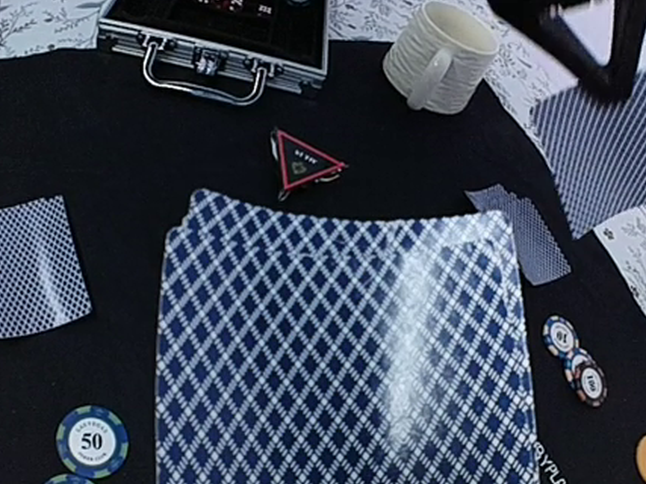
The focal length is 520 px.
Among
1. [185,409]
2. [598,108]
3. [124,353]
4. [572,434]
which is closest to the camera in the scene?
[185,409]

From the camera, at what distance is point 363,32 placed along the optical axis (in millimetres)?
559

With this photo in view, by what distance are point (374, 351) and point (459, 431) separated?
18 millimetres

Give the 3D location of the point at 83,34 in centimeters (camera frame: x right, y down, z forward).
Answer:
(-21.8, -18.7, 40.7)

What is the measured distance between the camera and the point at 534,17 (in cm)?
15.8

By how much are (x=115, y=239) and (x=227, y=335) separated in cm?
26.6

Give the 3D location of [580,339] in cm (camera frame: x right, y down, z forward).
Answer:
(22.2, 8.4, 40.2)

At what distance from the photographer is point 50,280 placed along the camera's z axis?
0.277 metres

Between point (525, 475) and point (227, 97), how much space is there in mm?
385

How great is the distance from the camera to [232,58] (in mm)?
412

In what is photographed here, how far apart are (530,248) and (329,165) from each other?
0.645 feet

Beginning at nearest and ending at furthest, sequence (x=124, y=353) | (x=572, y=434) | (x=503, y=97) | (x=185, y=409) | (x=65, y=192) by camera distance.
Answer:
(x=185, y=409) < (x=124, y=353) < (x=65, y=192) < (x=572, y=434) < (x=503, y=97)

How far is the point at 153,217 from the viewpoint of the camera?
13.04 inches

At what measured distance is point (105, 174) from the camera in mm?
334

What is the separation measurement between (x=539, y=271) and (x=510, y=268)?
0.372 metres

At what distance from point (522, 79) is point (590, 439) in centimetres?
48.6

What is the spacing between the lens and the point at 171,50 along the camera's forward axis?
0.400 m

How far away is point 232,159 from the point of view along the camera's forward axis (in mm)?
382

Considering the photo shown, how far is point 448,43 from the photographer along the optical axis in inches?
17.55

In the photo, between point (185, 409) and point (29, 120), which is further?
point (29, 120)

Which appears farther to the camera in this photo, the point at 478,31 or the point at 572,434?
the point at 478,31

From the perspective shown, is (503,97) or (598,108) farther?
(503,97)

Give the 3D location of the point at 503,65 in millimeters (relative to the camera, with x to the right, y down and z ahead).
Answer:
(241, -242, 643)
